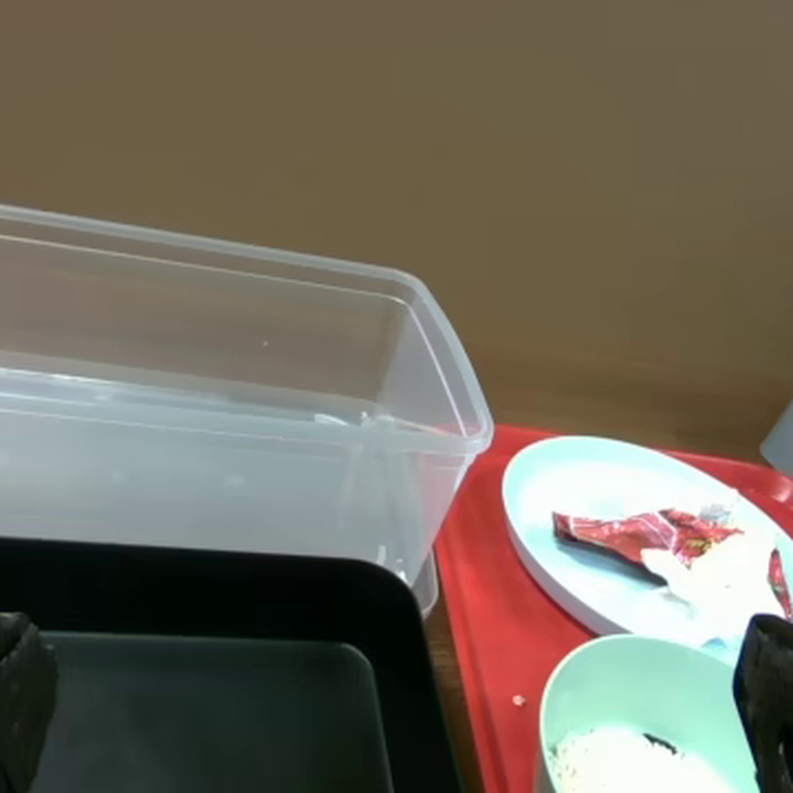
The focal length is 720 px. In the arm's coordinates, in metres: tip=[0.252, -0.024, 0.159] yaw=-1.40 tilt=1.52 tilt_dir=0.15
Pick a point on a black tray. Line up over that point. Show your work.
Black tray: pixel (131, 659)
Spot straight below the gripper: below the picture
Gap right in the picture: about -0.065 m
Gap up in the picture: about 0.126 m
Picture right, in the arm's axes = (cos(yaw), sin(yaw)) = (cos(-1.40), sin(-1.40)) = (0.170, -0.985)
Picture up, in the arm's axes = (-sin(yaw), cos(yaw)) = (0.985, 0.170)
Move = gap right * picture right + gap up * picture up = -0.065 * (0.170, -0.985) + 0.126 * (0.985, 0.170) = (0.113, 0.085) m
New position = tip + move = (0.252, -0.024) + (0.113, 0.085) = (0.365, 0.061) m
Distance to move = sqrt(0.113^2 + 0.085^2) = 0.141 m
Lined up before moving (within 0.02 m)? 0.141 >= 0.02, so no
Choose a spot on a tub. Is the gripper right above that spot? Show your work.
Tub: pixel (87, 377)
Spot straight below the gripper: below the picture
Gap right in the picture: about -0.152 m
Gap up in the picture: about 0.315 m
Picture right, in the arm's axes = (cos(yaw), sin(yaw)) = (cos(-1.40), sin(-1.40)) = (0.170, -0.985)
Picture up, in the arm's axes = (-sin(yaw), cos(yaw)) = (0.985, 0.170)
Move = gap right * picture right + gap up * picture up = -0.152 * (0.170, -0.985) + 0.315 * (0.985, 0.170) = (0.284, 0.203) m
New position = tip + move = (0.252, -0.024) + (0.284, 0.203) = (0.536, 0.179) m
Distance to move = sqrt(0.284^2 + 0.203^2) = 0.349 m
Lined up (within 0.02 m)? 0.349 >= 0.02, so no
